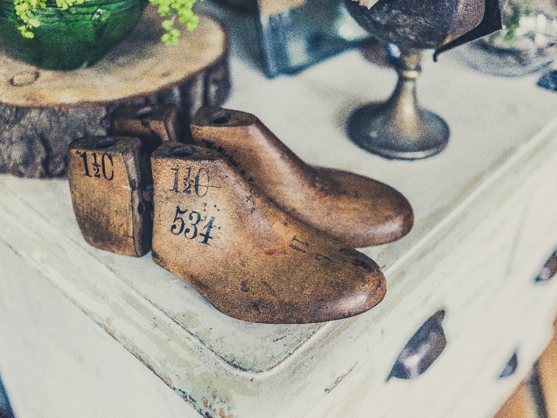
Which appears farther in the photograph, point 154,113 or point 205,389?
point 154,113

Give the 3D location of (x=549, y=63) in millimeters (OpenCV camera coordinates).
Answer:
(373, -201, 738)

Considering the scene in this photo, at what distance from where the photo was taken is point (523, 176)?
2.02ft

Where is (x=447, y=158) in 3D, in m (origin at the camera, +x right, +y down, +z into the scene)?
(0.20, -0.06, 0.63)

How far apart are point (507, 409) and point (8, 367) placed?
91 cm

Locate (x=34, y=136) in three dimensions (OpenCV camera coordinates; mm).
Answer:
(-252, -75, 551)

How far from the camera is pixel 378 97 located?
0.75m

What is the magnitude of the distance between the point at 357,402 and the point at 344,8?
0.55 meters

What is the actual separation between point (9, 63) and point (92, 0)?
6.8 inches

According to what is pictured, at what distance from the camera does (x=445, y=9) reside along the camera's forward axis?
1.69 ft

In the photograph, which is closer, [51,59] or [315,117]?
[51,59]

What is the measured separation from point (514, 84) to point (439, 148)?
0.73ft

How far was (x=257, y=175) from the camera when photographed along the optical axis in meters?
0.49

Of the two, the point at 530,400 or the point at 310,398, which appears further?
the point at 530,400

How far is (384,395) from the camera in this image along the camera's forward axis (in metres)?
0.57

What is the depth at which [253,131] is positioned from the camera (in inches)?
18.6

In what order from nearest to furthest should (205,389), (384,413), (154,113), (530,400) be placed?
(205,389) < (154,113) < (384,413) < (530,400)

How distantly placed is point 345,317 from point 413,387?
28 cm

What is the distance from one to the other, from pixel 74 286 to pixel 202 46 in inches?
13.2

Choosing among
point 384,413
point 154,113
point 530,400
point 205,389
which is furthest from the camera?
point 530,400

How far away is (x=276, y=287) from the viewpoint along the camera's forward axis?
422mm

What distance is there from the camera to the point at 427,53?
0.85 meters

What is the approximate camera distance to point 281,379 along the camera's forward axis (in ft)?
1.34
